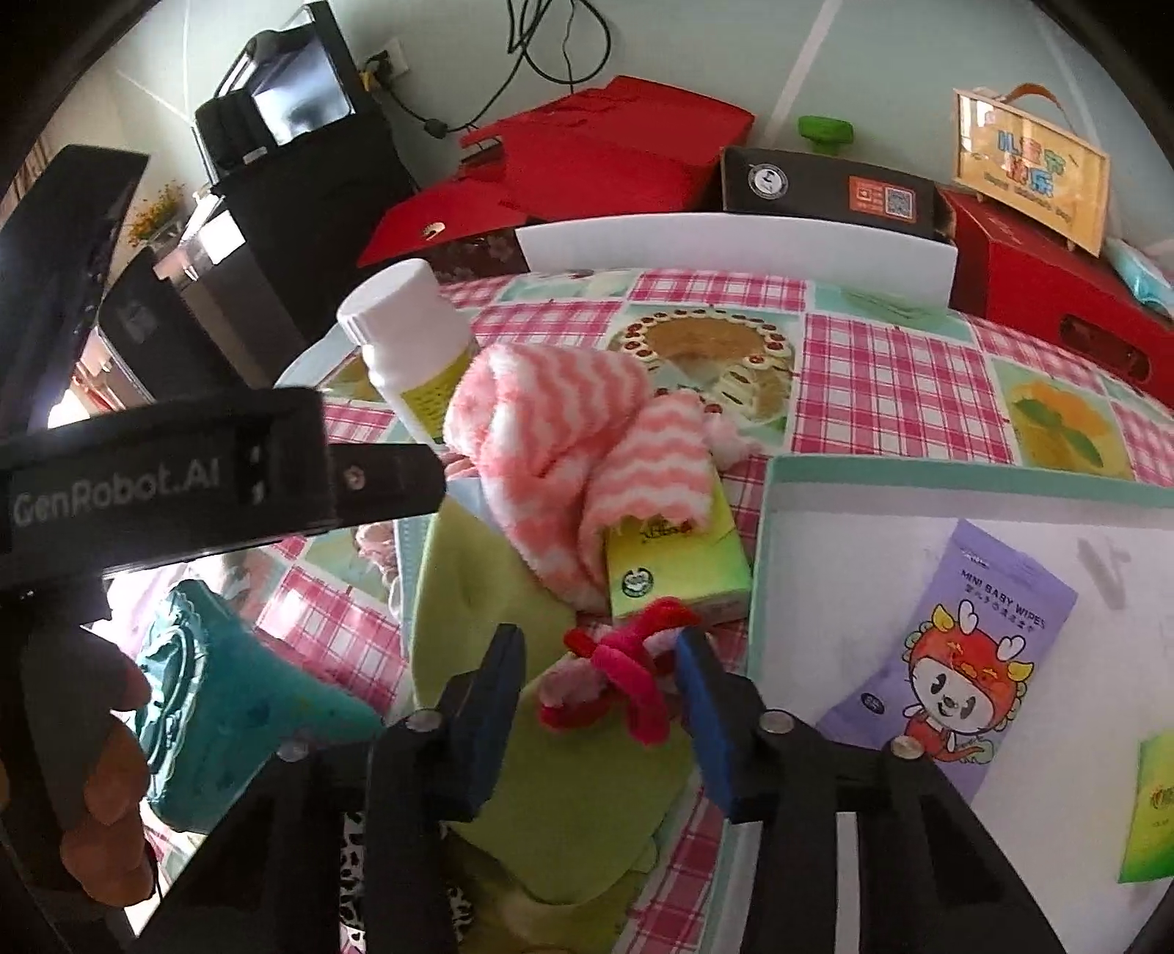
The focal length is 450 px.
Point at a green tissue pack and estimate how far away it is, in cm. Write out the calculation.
Pixel: (676, 566)
Edge pixels: (608, 584), (741, 541)
Size in pixels = sqrt((741 - 608)^2 + (584 - 541)^2) = 140 px
Physical size ≈ 4.6 cm
Depth = focal length * physical size / size in pixels = 450 * 4.6 / 140 = 14.8 cm
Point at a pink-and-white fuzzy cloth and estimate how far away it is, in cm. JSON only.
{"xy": [566, 434], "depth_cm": 15.5}
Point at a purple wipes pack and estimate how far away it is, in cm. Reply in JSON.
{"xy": [962, 654], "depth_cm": 9.9}
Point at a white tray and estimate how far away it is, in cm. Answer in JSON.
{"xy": [954, 500], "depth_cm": 13.6}
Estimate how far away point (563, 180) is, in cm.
32.7
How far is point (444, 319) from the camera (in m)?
0.189
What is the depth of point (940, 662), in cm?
10.1
